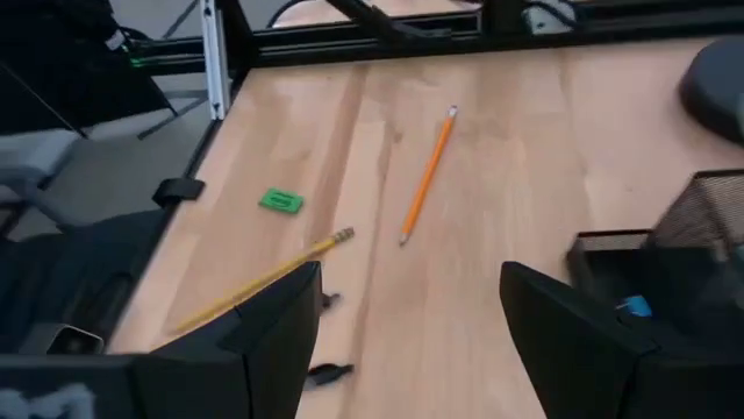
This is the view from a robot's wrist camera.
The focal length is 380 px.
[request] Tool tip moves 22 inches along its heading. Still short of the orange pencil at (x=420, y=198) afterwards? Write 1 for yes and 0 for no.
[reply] 0
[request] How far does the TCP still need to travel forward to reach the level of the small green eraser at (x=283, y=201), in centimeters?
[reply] Moving straight along its axis, the tool tip reaches the level of the small green eraser at (x=283, y=201) after 27.0 centimeters.
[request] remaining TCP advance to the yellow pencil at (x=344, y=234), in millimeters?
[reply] The forward distance from the fingertips along the gripper's pointing direction to the yellow pencil at (x=344, y=234) is 228 millimeters.
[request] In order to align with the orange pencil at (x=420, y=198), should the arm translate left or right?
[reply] From the hand's current position, the orange pencil at (x=420, y=198) is to the right.
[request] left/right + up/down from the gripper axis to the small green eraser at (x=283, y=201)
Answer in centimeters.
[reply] To line the gripper up with the small green eraser at (x=283, y=201) in its own frame, it should move 10.4 centimeters left and 7.1 centimeters down.
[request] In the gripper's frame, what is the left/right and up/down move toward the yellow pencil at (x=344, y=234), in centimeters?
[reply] Aligning the claw with the yellow pencil at (x=344, y=234) in the tool frame takes 3.8 centimeters left and 8.9 centimeters down.
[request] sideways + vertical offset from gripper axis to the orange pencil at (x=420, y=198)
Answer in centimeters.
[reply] To line the gripper up with the orange pencil at (x=420, y=198) in its own frame, it should move 3.4 centimeters right and 6.1 centimeters down.
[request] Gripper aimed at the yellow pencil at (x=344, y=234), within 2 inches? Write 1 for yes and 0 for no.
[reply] 0
